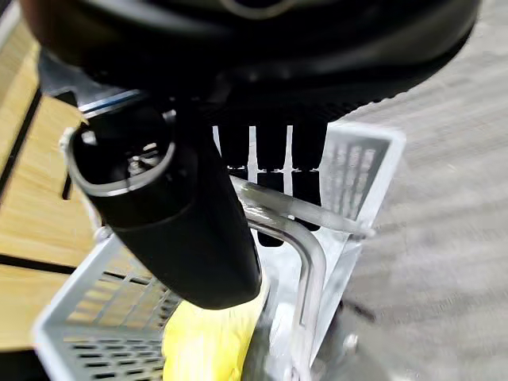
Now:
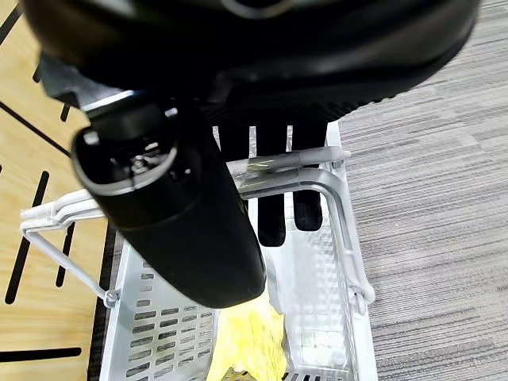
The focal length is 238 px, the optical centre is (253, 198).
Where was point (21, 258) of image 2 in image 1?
hidden
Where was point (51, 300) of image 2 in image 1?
hidden
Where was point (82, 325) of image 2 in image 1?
hidden
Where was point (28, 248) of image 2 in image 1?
hidden
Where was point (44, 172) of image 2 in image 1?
hidden
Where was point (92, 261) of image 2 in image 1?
hidden
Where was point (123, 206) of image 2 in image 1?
on the gripper
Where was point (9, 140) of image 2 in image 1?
hidden
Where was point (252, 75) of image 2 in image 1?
on the gripper
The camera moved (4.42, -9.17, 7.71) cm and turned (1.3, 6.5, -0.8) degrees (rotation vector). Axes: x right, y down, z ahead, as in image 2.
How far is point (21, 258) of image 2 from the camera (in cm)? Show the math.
Match in image 1: hidden, so can't triangulate
Estimated depth ≈ 43.1 cm
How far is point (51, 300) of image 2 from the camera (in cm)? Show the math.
Match in image 1: hidden, so can't triangulate
Estimated depth ≈ 46.3 cm
